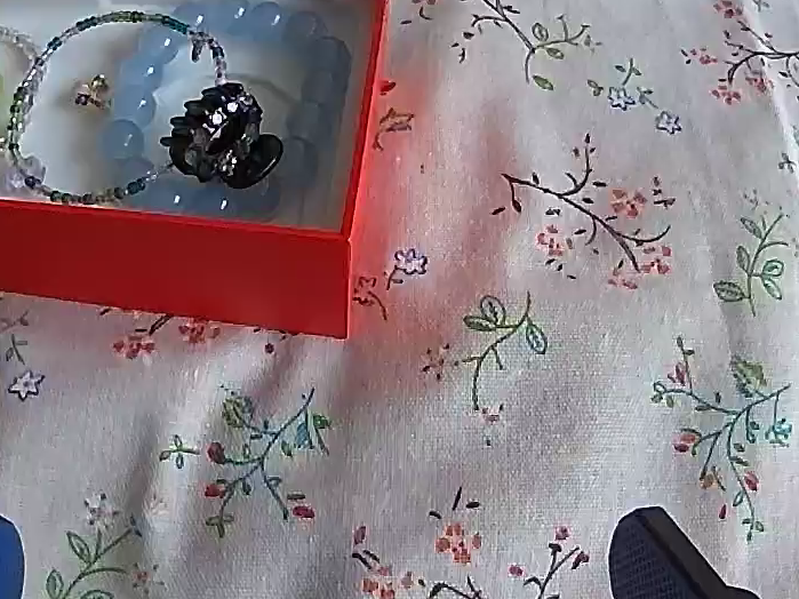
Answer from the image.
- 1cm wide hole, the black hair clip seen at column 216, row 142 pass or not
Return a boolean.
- False
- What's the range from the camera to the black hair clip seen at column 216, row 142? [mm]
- I'd estimate 160mm.
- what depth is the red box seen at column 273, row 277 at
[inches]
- It's 6.3in away.
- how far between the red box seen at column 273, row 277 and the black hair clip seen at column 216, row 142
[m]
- 0.034m or so.
